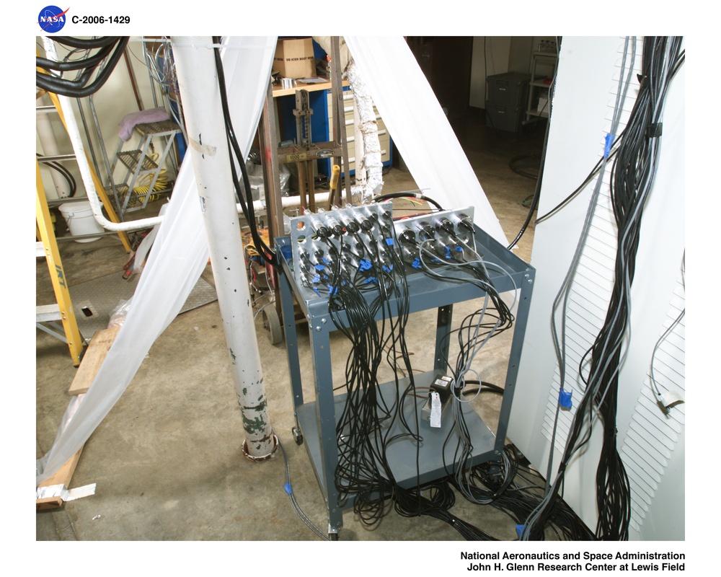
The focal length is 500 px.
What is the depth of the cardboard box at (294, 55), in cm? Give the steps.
Edge pixels: (272, 64), (315, 64)
Physical size across the line of sight ≈ 30.6 cm
Size in the image = 315 − 272 = 43 px
Depth = focal length × physical size ÷ size in the image = 500 × 30.6 ÷ 43 = 355.8 cm
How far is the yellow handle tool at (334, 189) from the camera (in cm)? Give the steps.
Edge pixels: (335, 164), (330, 209)
Physical size across the line of sight ≈ 22.4 cm
Size in the image = √((335 − 330)² + (209 − 164)²) = 45 px
Depth = focal length × physical size ÷ size in the image = 500 × 22.4 ÷ 45 = 248.9 cm
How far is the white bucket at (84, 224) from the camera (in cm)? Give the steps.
Edge pixels: (72, 201), (92, 241)
Physical size across the line of sight ≈ 31.6 cm
Size in the image = √((92 − 72)² + (241 − 201)²) = 45 px
Depth = focal length × physical size ÷ size in the image = 500 × 31.6 ÷ 45 = 351.1 cm
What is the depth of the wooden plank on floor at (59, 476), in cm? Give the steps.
Edge pixels: (80, 449), (57, 508)
Physical size across the line of sight ≈ 23.8 cm
Size in the image = √((80 − 57)² + (508 − 449)²) = 63 px
Depth = focal length × physical size ÷ size in the image = 500 × 23.8 ÷ 63 = 188.9 cm
